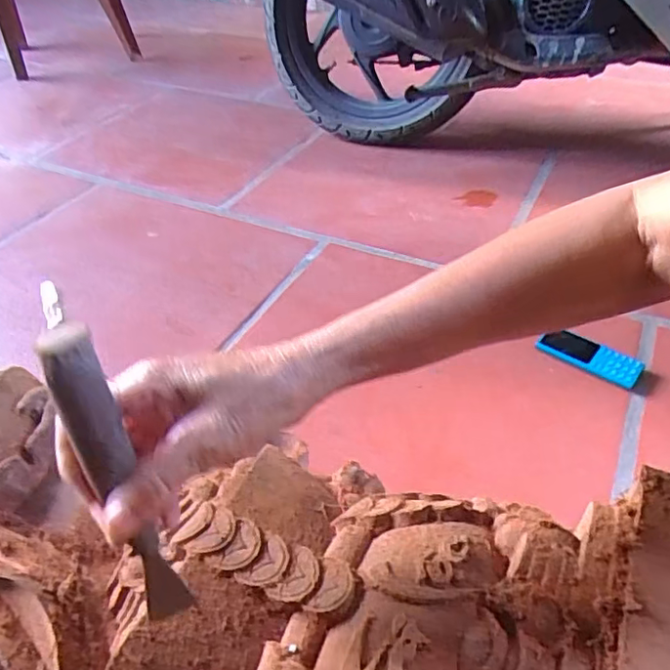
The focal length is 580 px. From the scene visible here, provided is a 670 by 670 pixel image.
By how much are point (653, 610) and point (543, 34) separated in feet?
3.012

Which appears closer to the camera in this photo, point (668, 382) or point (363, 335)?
point (363, 335)

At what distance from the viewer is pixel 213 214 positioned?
1.093 m

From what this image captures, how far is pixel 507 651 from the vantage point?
0.993ft

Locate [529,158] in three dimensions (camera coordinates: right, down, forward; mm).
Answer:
(424, -384, 1253)

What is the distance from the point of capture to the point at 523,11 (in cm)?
96.4

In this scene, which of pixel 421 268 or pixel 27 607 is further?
pixel 421 268

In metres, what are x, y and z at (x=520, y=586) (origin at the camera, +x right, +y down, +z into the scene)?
(0.105, 0.143, 0.328)

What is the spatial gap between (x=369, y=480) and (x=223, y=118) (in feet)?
4.176

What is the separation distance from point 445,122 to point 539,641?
113.9 centimetres

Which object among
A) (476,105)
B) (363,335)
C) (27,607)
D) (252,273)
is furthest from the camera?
(476,105)

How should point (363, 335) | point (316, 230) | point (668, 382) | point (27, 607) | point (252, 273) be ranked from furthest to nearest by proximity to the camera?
point (316, 230) > point (252, 273) > point (668, 382) > point (27, 607) > point (363, 335)

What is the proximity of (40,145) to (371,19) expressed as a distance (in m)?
0.824

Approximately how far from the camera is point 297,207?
1093mm

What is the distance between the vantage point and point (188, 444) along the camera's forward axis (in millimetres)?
273

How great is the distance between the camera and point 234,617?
1.110 feet

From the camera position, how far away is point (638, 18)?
103.7cm

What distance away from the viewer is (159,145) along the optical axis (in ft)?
4.413

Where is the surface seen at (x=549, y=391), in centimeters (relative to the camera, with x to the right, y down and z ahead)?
(27.1, 7.1, 72.8)

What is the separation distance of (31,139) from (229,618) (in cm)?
137.1

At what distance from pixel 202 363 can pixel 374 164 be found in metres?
0.996

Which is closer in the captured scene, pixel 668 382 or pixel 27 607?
pixel 27 607

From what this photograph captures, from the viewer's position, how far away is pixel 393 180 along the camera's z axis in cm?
113.7
